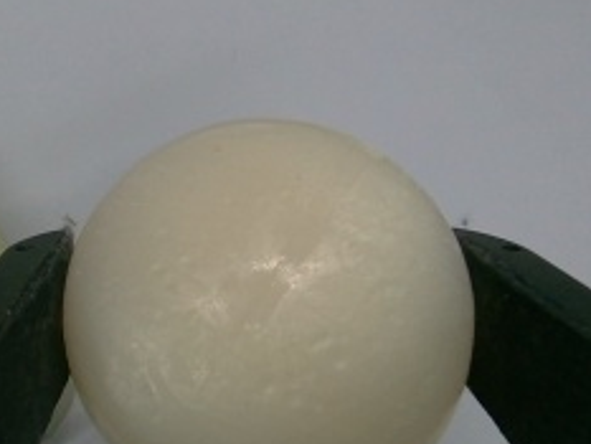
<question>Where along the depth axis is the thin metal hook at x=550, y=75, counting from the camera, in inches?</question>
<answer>not visible</answer>
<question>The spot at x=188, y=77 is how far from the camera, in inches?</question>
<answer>approximately 8.9 inches</answer>
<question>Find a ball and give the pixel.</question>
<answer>x=270, y=315</answer>
